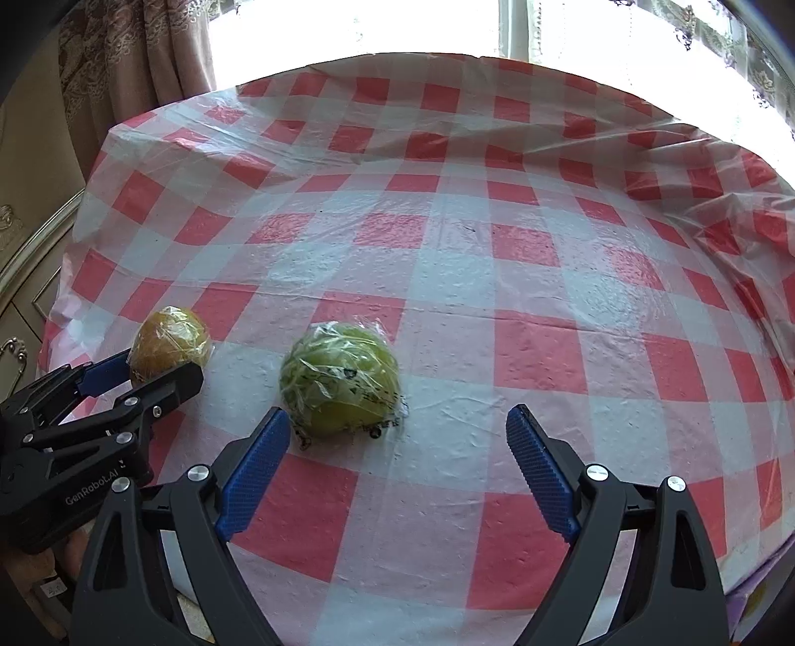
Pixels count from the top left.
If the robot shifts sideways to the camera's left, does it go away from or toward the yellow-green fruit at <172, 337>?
Toward
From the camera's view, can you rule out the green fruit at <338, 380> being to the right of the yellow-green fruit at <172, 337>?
No
